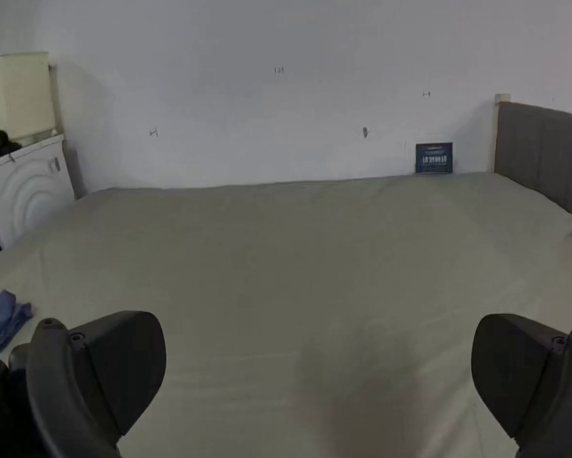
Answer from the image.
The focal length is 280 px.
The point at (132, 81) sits 107 cm from the camera.
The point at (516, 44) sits 73 cm from the camera.
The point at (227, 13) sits 88 cm from the camera.
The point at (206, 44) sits 96 cm from the camera.
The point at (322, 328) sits 44 cm from the camera.
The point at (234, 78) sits 102 cm from the camera.
